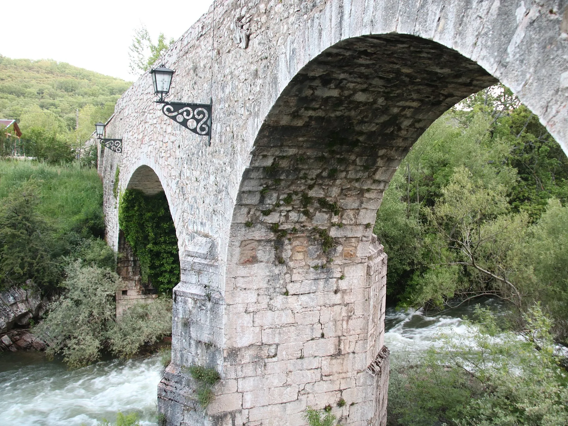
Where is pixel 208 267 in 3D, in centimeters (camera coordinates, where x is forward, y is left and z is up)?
(467, 79, -57)

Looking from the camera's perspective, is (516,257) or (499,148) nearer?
(516,257)

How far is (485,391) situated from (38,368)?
8.41 m

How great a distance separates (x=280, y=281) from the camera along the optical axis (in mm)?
4625

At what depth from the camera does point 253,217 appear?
14.3 ft

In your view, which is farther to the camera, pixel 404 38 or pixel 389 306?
pixel 389 306

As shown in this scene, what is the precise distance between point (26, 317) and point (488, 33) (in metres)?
11.2

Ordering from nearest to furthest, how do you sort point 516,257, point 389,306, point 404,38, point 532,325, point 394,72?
point 404,38 < point 394,72 < point 532,325 < point 516,257 < point 389,306

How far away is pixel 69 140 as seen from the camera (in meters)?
24.1

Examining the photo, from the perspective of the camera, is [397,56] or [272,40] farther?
[272,40]

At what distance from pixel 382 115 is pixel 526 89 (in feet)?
7.34

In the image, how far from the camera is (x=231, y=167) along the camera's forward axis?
4.26 m

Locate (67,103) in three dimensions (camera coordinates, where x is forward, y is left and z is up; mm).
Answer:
(37522, 18094, 9173)

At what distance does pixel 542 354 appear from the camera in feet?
16.7

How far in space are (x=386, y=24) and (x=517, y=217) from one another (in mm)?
9388

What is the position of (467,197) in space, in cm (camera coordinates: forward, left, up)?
(1075, -441, 38)

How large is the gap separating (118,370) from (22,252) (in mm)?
3666

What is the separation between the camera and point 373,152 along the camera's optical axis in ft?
14.0

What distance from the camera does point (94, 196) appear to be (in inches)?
556

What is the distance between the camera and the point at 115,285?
10.4m

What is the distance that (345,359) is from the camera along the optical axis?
4863 mm

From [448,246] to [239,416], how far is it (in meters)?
8.01

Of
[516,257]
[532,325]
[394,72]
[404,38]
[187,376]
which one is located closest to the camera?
[404,38]
